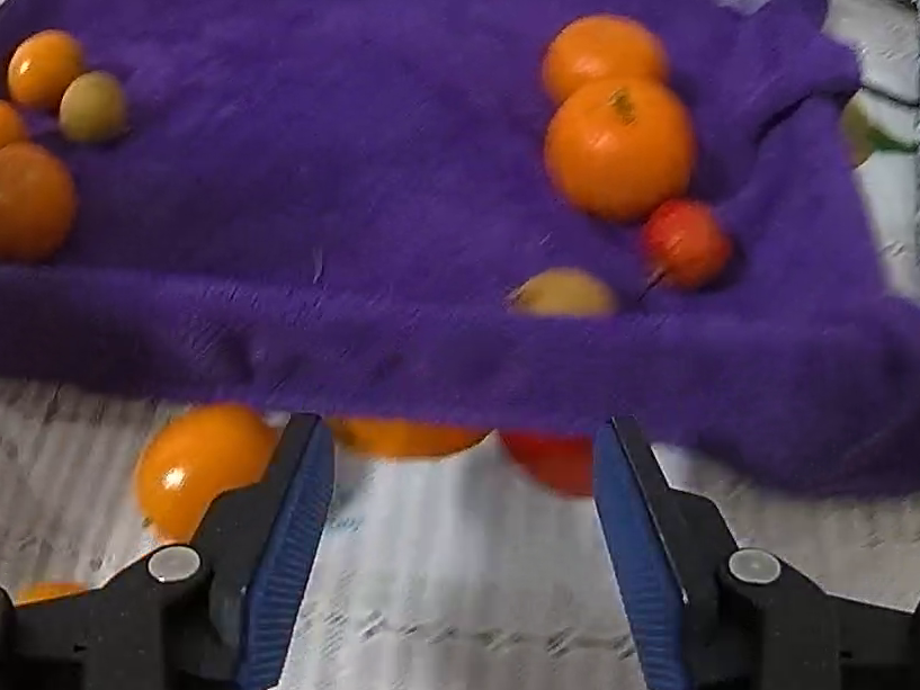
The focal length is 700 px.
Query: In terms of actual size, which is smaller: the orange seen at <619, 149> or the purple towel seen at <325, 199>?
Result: the orange
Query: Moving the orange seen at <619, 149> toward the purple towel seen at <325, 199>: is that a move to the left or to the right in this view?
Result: left
